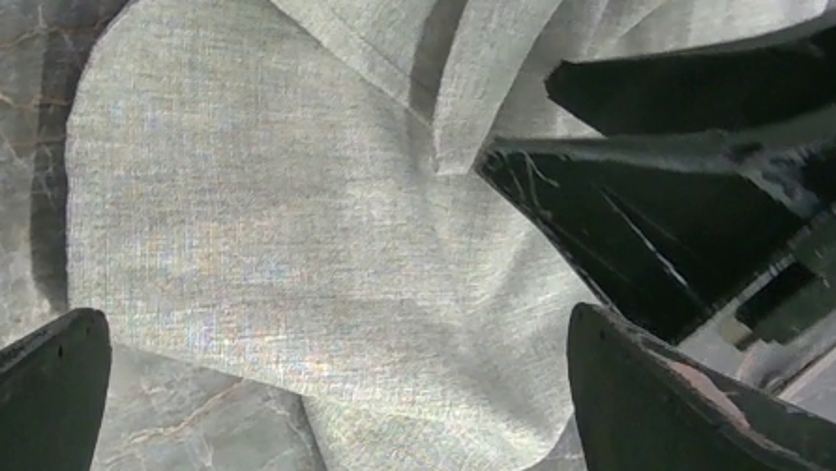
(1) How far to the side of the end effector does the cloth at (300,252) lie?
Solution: left 1.2 centimeters
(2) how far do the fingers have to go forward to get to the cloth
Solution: 8.0 centimeters
